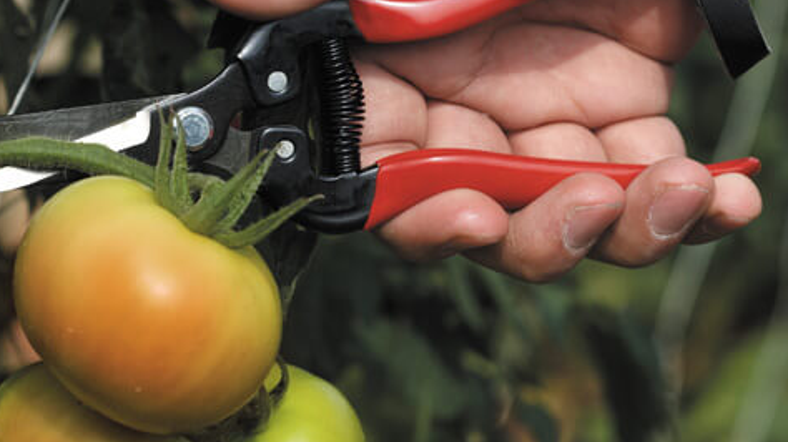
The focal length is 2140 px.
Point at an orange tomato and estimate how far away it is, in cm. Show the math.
Location: (143, 308)
Opposite edges: (30, 225), (253, 391)
Span in the image = √((253 − 30)² + (391 − 225)²) = 278 px
Physical span ≈ 5.5 cm
Distance from the camera = focal length × physical span ÷ span in the image = 2140 × 5.5 ÷ 278 = 42.3 cm
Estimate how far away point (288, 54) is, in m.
0.51
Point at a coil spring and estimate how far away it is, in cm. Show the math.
Location: (339, 108)
Opposite edges: (336, 39), (343, 173)
Span in the image = √((343 − 336)² + (173 − 39)²) = 134 px
Physical span ≈ 3.3 cm
Distance from the camera = focal length × physical span ÷ span in the image = 2140 × 3.3 ÷ 134 = 52.7 cm
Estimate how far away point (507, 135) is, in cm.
61.7
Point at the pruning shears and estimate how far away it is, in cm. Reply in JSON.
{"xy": [328, 90], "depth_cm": 52.0}
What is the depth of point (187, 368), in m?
0.42
